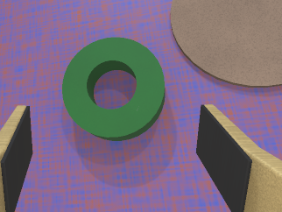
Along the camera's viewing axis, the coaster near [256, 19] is 0.20 metres out.
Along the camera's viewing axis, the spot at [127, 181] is 0.19 metres out.
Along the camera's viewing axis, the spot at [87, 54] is 0.19 metres out.
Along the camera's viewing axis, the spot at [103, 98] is 0.20 metres out.
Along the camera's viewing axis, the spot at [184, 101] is 0.20 metres out.
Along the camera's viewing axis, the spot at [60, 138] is 0.20 metres out.
